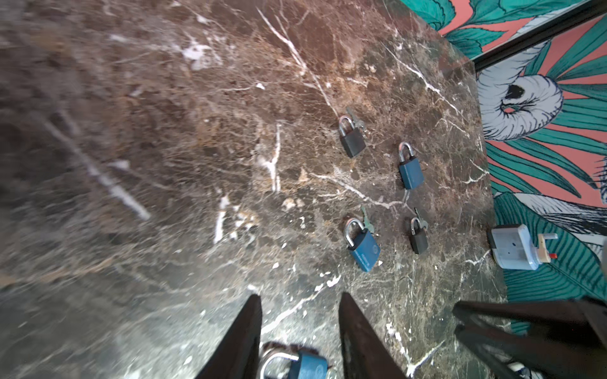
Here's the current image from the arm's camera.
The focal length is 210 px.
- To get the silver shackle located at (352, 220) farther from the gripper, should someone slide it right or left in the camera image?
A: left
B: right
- B
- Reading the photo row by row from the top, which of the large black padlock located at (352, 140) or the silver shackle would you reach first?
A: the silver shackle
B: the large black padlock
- B
